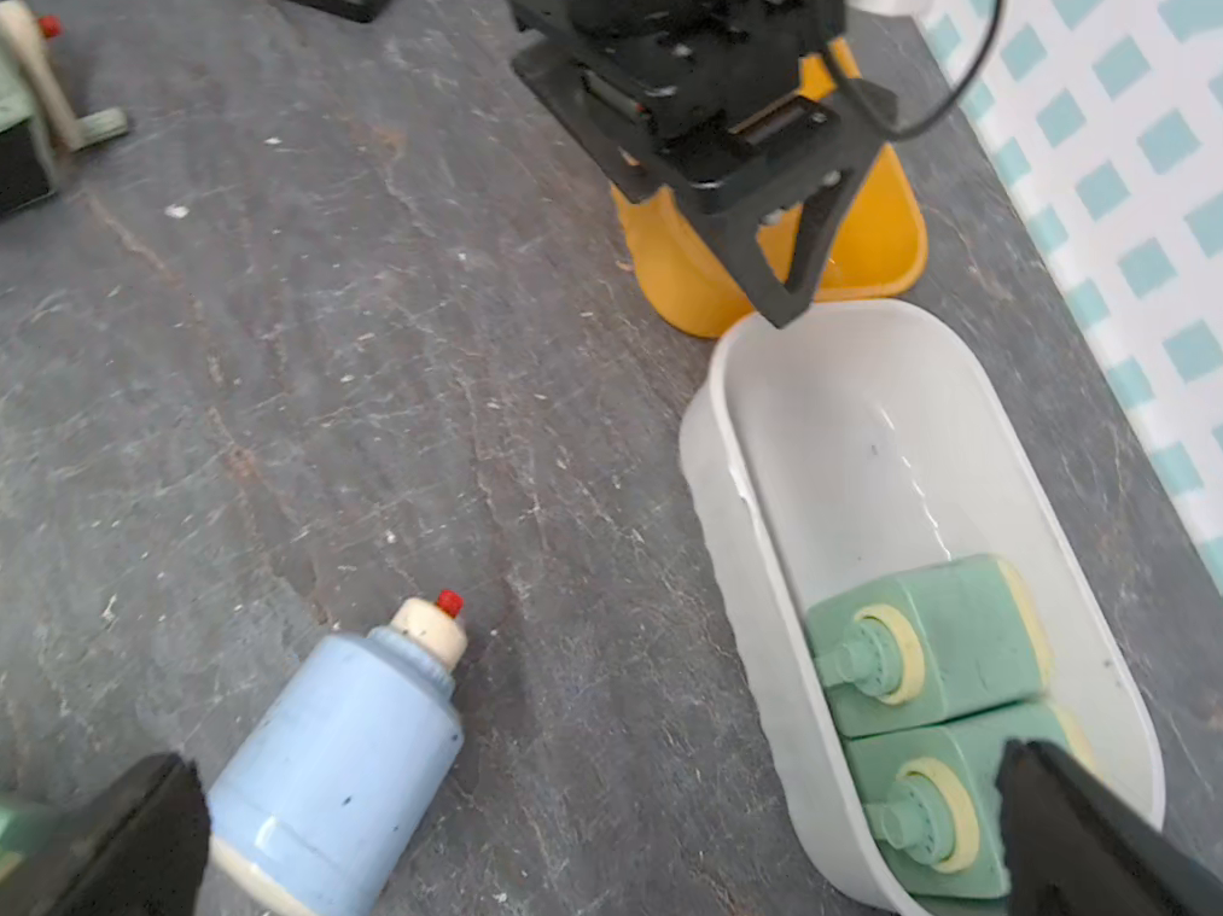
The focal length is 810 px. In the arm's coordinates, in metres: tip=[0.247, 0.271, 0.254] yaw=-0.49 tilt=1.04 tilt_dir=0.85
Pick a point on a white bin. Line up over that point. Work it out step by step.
White bin: pixel (856, 465)
Where the gripper would land: (390, 845)
Error right in the picture ≈ 0.243 m
Error up in the picture ≈ 0.176 m
Picture right, in the arm's axes = (cos(yaw), sin(yaw)) = (cos(-0.49), sin(-0.49)) = (0.882, -0.471)
Picture up, in the arm's axes = (-sin(yaw), cos(yaw)) = (0.471, 0.882)
Move = error right × picture right + error up × picture up = 0.243 × (0.882, -0.471) + 0.176 × (0.471, 0.882) = (0.297, 0.041) m
New position = tip + move = (0.247, 0.271) + (0.297, 0.041) = (0.544, 0.312) m
Length of the move = √(0.297² + 0.041²) = 0.300 m
Already lined up (within 0.02 m)? 0.300 ≥ 0.02, so no
